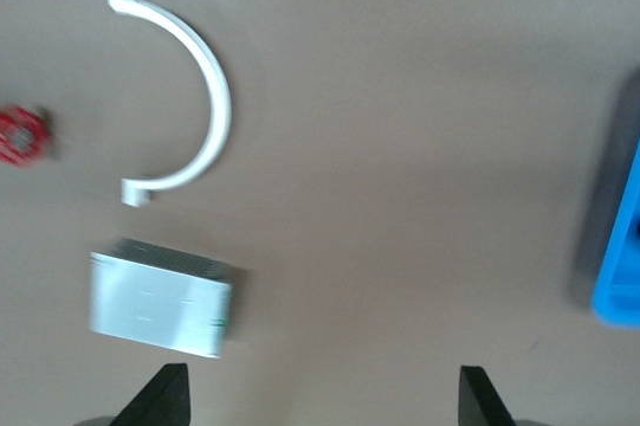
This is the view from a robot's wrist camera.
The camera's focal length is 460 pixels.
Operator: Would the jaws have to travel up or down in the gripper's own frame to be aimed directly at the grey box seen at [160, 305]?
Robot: Down.
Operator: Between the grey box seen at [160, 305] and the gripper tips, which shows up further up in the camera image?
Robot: The grey box seen at [160, 305].
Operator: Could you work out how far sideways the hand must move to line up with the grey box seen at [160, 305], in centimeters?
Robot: 18.5 centimeters to the left.
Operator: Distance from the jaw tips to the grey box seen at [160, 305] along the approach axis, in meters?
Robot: Roughly 0.294 meters.
